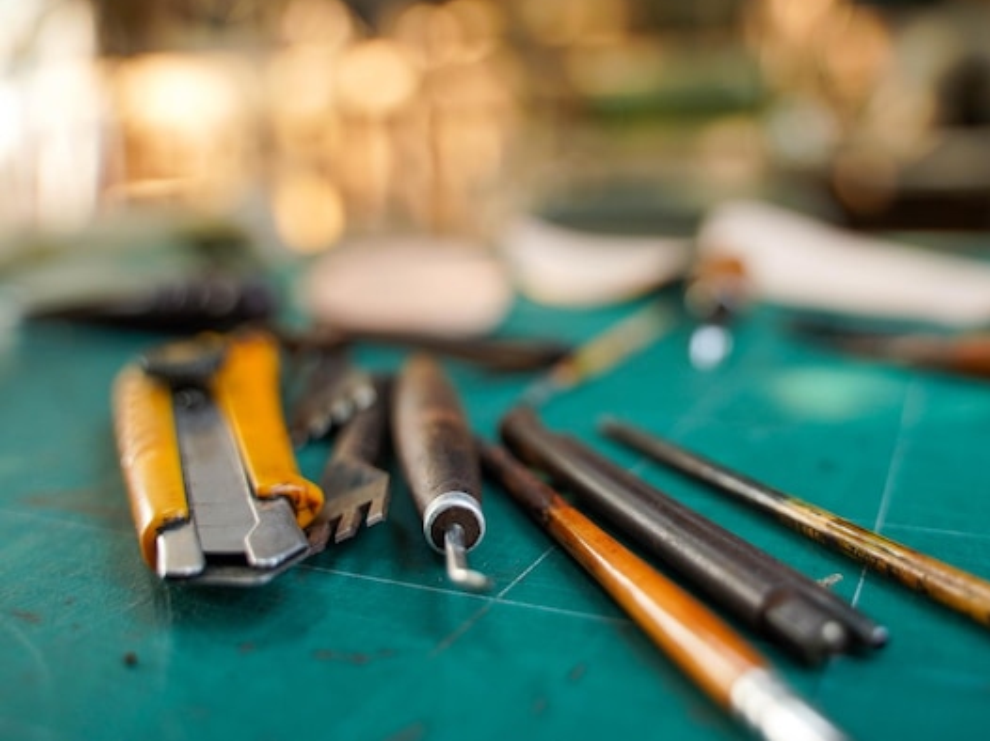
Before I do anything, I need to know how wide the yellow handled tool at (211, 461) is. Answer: Around 0.039 meters.
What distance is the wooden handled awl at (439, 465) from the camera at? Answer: Around 0.308 meters.
